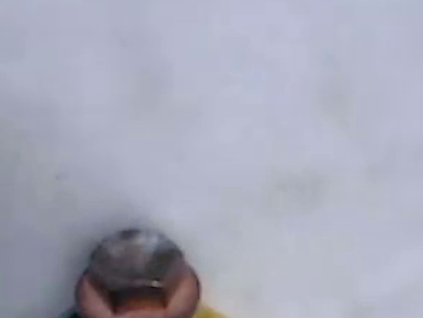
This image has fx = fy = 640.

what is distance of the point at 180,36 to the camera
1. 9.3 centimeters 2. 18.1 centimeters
1

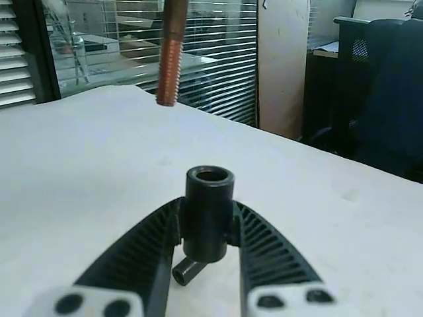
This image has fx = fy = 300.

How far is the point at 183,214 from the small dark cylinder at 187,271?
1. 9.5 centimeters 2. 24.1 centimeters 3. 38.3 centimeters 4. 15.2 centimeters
4

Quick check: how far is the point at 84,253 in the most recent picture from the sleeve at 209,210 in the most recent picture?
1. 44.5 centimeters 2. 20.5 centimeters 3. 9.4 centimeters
2

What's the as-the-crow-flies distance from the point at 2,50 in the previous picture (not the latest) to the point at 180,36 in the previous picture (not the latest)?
2.5 centimeters

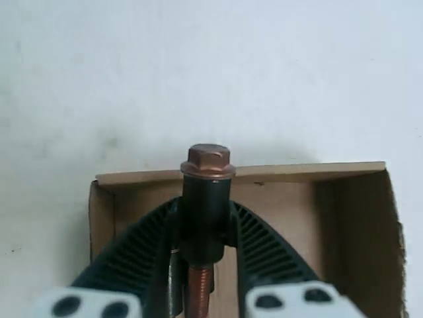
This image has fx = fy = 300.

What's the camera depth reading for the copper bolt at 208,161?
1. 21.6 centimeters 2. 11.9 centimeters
2

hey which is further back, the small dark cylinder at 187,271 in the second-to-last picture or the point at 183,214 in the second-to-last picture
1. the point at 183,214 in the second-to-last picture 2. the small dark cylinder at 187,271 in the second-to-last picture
2

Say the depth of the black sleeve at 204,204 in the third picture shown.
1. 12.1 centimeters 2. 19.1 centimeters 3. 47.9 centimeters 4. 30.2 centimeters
1

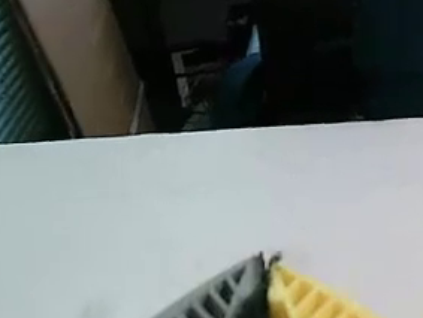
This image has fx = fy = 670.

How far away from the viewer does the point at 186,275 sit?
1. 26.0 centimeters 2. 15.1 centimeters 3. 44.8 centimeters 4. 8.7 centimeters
3

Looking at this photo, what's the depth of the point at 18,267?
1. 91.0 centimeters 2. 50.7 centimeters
2

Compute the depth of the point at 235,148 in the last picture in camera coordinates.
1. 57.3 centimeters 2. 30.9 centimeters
1

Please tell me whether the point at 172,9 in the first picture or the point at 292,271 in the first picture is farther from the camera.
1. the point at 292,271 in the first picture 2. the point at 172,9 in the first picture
1

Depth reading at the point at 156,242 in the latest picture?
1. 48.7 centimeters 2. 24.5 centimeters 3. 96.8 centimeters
1

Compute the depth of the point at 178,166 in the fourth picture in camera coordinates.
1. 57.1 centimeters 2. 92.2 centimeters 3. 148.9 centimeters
1

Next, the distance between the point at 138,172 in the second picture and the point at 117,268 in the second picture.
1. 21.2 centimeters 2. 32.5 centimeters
2

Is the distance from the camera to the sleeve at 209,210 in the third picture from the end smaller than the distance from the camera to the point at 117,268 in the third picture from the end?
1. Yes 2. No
2

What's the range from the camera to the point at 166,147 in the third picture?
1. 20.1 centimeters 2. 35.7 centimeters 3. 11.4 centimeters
1

